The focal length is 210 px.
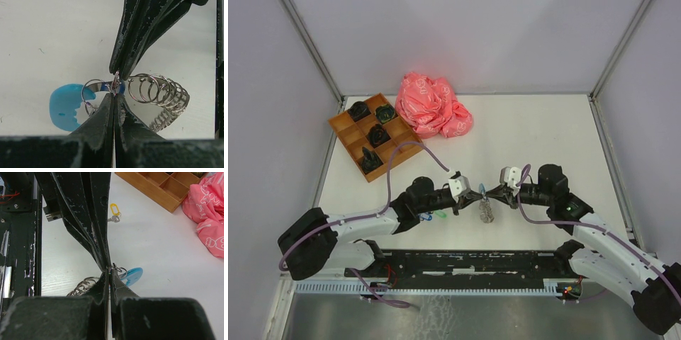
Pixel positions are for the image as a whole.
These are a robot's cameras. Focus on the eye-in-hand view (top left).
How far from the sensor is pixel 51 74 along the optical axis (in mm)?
353

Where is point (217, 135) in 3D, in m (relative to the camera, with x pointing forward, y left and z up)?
(0.289, -0.147, -0.071)

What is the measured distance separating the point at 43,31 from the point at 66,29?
4.4 centimetres

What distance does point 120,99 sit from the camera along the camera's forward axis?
0.131m

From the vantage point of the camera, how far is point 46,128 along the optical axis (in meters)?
0.307

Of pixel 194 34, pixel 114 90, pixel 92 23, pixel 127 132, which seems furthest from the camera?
pixel 92 23

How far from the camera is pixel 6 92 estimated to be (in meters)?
0.341

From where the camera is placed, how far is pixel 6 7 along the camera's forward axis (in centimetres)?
44.7

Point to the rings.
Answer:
(159, 95)

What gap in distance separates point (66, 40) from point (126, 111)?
1.026ft

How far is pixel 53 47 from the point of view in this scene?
0.384 metres

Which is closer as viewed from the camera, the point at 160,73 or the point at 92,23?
the point at 160,73

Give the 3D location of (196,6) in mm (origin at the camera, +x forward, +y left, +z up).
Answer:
(422, -177, 162)

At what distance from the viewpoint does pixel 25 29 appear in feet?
1.347

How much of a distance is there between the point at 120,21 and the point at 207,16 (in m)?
0.177

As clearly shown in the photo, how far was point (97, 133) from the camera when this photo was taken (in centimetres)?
8.1

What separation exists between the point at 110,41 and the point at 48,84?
0.134m

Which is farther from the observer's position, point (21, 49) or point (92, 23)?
point (92, 23)
